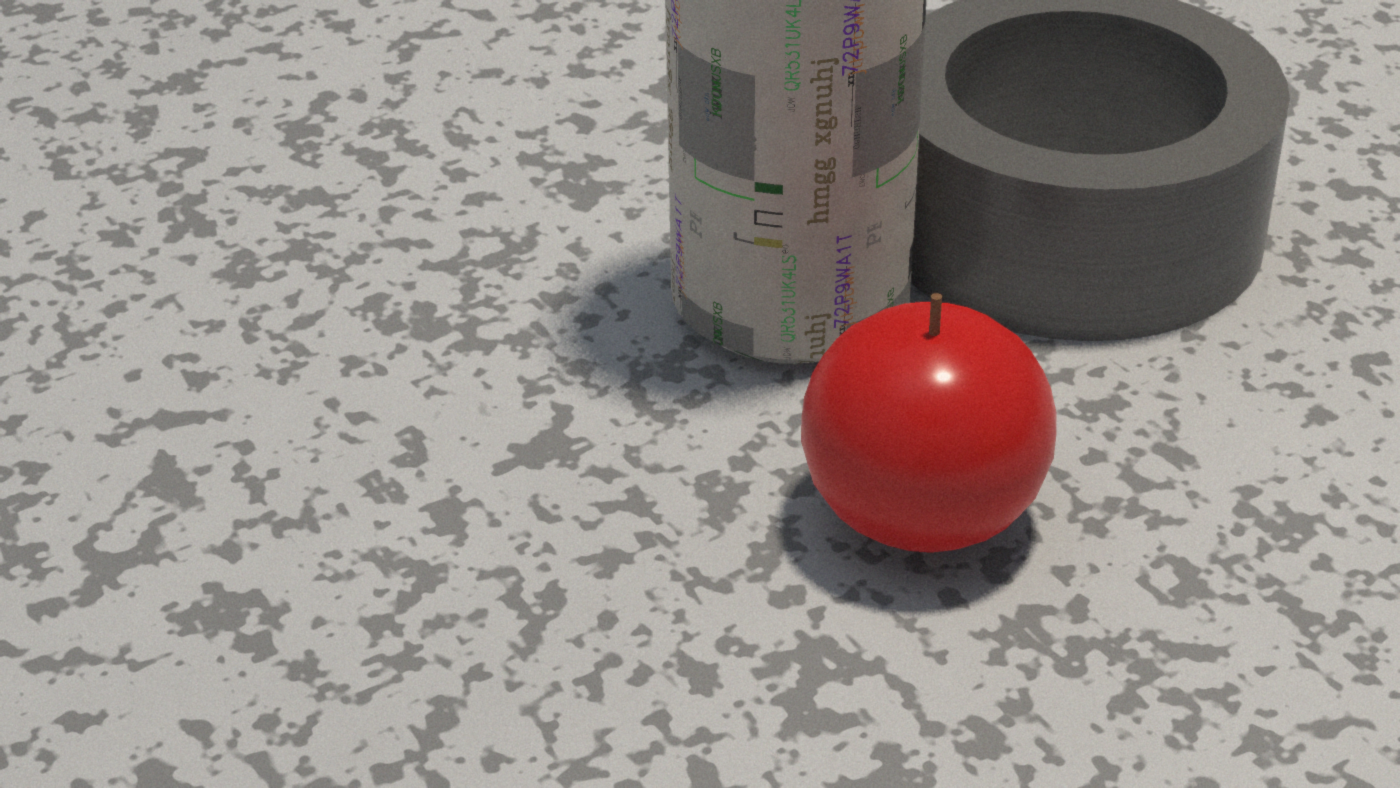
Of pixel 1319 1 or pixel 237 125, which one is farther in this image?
pixel 1319 1

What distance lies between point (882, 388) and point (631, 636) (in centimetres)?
8.1

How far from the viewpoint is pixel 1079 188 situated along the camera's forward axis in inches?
23.38

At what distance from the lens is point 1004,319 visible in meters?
0.62

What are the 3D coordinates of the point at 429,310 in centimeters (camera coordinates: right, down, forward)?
(-7.3, -2.3, 63.6)

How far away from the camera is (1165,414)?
0.60 m

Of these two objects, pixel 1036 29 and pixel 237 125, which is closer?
pixel 1036 29

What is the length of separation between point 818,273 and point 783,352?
1.03 inches

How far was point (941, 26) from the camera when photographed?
0.66 meters

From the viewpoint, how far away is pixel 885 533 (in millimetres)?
538

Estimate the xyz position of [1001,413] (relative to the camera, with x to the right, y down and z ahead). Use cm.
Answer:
(6.8, 0.4, 52.5)

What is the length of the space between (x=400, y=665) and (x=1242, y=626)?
192mm

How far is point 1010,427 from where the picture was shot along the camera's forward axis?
1.726 feet

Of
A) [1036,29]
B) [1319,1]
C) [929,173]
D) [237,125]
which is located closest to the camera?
[929,173]

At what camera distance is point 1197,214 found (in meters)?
0.60

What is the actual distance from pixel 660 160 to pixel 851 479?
0.19m

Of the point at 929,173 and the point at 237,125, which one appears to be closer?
the point at 929,173

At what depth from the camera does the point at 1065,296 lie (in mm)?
615

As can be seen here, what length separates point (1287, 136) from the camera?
0.70 meters

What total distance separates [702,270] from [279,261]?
0.425 feet

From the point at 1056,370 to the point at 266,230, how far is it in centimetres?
22.7

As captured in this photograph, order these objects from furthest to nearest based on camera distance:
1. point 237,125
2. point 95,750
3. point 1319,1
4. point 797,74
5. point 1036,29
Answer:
point 1319,1 → point 237,125 → point 1036,29 → point 797,74 → point 95,750

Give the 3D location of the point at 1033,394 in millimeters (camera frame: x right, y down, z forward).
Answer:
(76, 0, 533)
